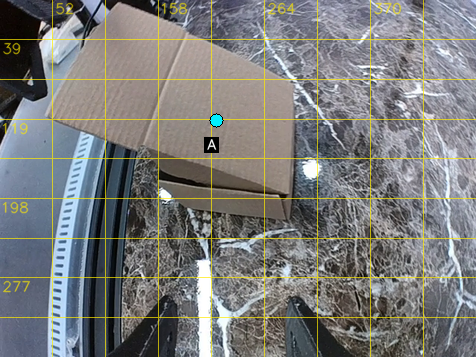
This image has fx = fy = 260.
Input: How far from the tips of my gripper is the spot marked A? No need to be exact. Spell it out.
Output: Eleven centimetres
